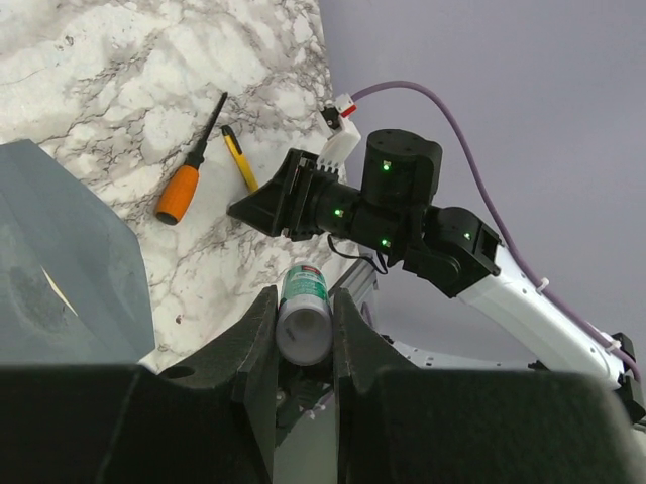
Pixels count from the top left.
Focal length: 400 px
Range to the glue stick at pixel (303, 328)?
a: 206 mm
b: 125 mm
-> b
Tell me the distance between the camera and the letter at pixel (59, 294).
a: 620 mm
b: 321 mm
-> b
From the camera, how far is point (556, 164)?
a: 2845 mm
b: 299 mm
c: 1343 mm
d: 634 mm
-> d
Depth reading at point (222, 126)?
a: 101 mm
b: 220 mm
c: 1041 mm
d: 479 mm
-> d
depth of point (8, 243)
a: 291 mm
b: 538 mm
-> a
